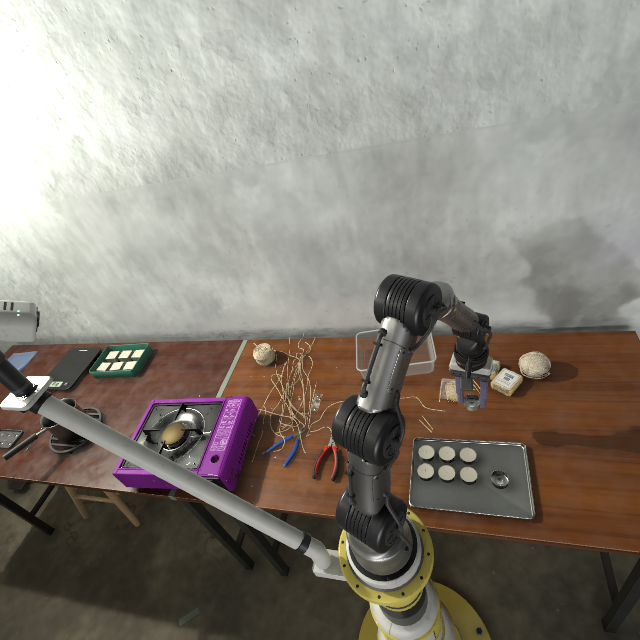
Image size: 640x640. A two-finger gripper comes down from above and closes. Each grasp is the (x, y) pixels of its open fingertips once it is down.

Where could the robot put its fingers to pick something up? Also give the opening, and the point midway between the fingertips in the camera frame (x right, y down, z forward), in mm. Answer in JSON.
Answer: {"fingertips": [[516, 366], [553, 365]], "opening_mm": 90, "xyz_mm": [570, 121, 1129]}

